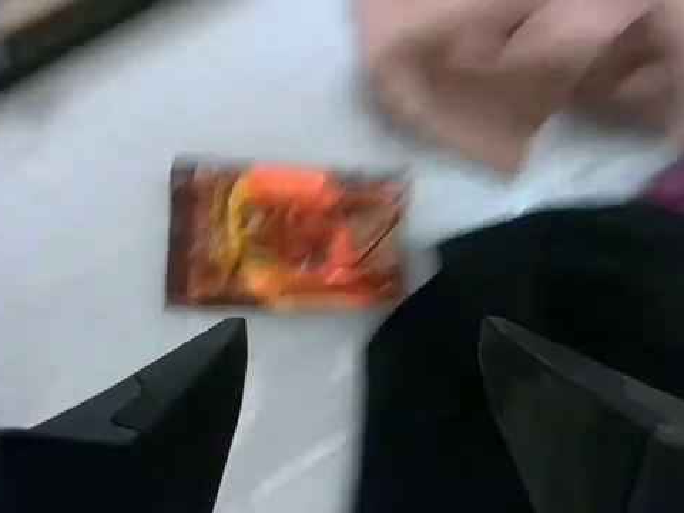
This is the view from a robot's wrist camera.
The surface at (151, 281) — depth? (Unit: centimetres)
24.3 centimetres
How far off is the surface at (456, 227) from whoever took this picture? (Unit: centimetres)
25.8 centimetres
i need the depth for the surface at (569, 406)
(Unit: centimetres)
7.4 centimetres
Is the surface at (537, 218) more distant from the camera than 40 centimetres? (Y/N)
N
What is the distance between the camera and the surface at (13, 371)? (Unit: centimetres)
23.5 centimetres
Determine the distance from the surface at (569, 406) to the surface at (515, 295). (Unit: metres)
0.112 metres
